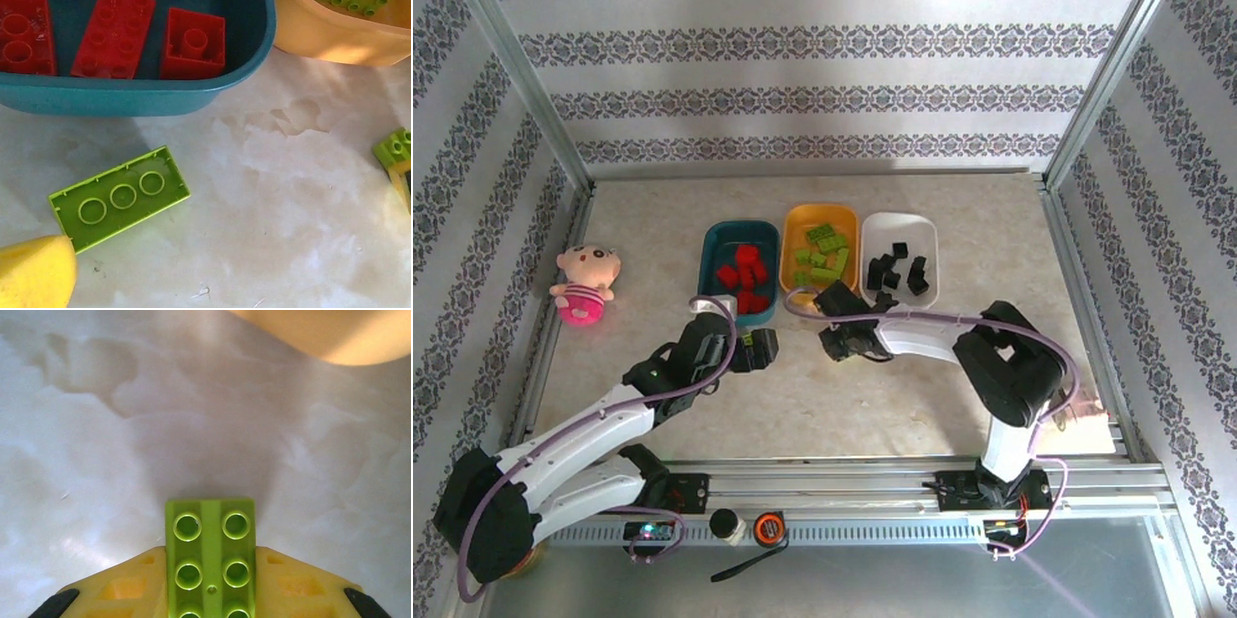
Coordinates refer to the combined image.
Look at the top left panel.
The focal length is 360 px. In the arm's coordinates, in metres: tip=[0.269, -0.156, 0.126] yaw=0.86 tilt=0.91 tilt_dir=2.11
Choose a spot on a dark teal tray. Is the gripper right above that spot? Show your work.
Dark teal tray: pixel (237, 79)
Spot straight below the gripper: (173, 265)
Offset right in the image ≈ 0.010 m
Offset up in the image ≈ 0.080 m
Image right, in the arm's axes = (cos(yaw), sin(yaw)) = (cos(0.86), sin(0.86)) = (0.652, 0.758)
Image up, in the arm's axes = (-sin(yaw), cos(yaw)) = (-0.758, 0.652)
Move = offset right × image right + offset up × image up = 0.010 × (0.652, 0.758) + 0.080 × (-0.758, 0.652) = (-0.054, 0.060) m
Target = tip + move = (0.269, -0.156) + (-0.054, 0.060) = (0.215, -0.096) m
Distance to move = √((-0.054)² + 0.060²) = 0.081 m
Lined up (within 0.02 m)? 0.081 ≥ 0.02, so no
